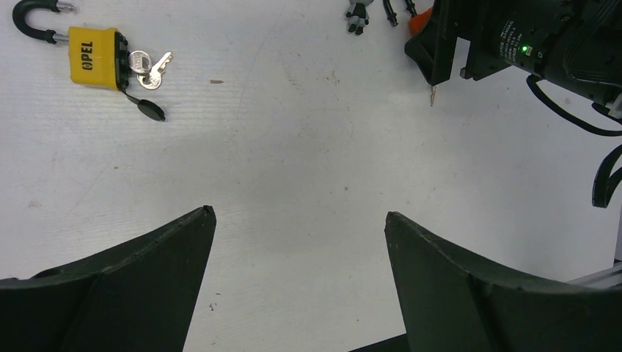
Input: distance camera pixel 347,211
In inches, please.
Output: Roughly 15.2 in.
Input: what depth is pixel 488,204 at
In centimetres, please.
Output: Roughly 46.6 cm from the viewpoint.
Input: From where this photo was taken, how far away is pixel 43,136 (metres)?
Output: The depth is 0.271 m.
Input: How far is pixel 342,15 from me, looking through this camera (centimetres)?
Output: It's about 34.5 cm away.
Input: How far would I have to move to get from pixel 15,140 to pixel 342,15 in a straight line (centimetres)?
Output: About 33.0 cm, straight-line.
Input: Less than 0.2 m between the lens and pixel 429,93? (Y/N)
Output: N
